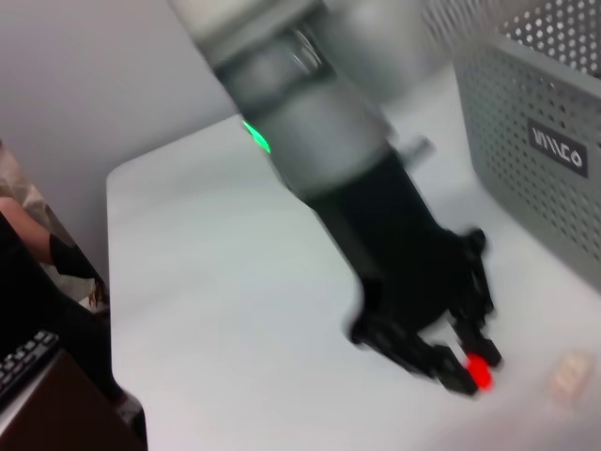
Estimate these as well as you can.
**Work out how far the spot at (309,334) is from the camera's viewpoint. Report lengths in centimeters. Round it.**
43 cm.

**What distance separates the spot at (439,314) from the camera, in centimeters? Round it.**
30 cm.

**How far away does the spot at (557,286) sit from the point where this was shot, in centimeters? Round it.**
39 cm.

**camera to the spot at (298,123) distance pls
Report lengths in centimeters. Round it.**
26 cm.

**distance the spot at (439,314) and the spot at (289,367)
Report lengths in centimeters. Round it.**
15 cm.

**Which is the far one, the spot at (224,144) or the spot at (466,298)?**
The spot at (224,144).

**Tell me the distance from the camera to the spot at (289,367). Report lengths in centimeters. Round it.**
41 cm.

